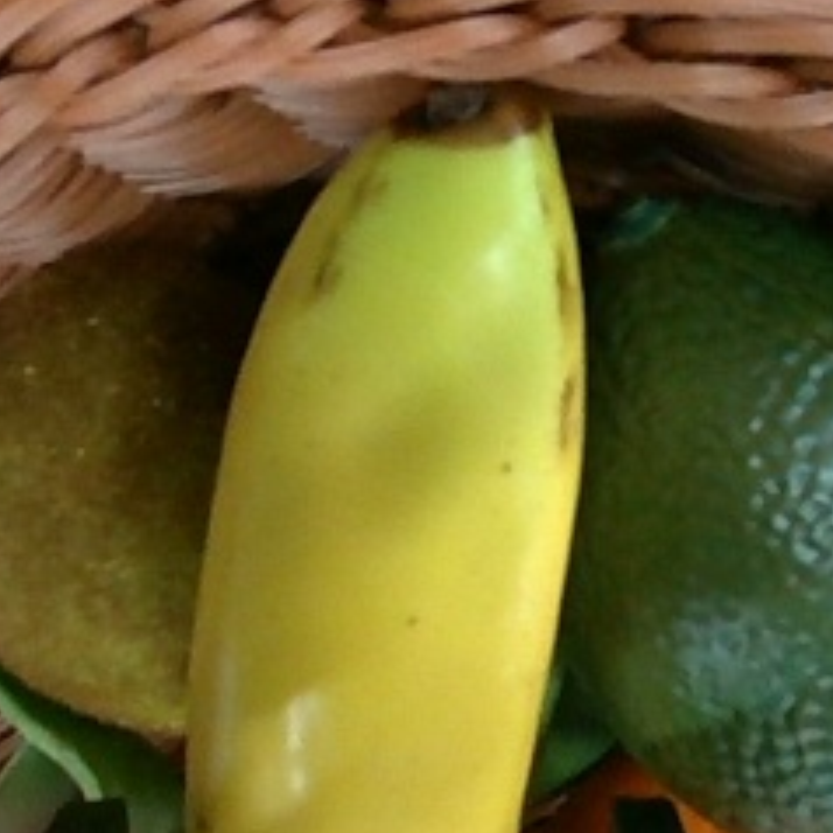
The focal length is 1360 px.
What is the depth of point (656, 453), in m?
0.141
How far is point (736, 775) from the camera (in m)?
0.149
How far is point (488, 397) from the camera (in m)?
0.122
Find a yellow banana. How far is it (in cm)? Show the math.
Position in the image: (390, 533)
Opposite edges: (194, 646), (551, 648)
Size in pixels = sqrt((551 - 194)^2 + (648 - 646)^2) = 357 px
Actual size: about 3.5 cm
Distance from the camera = focal length * actual size / size in pixels = 1360 * 3.5 / 357 = 13.3 cm
